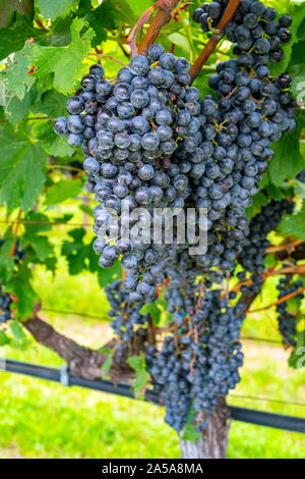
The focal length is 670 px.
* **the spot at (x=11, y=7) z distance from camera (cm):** 63.4
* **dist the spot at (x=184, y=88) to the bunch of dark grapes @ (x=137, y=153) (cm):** 7.4
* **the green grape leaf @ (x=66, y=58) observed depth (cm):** 56.5
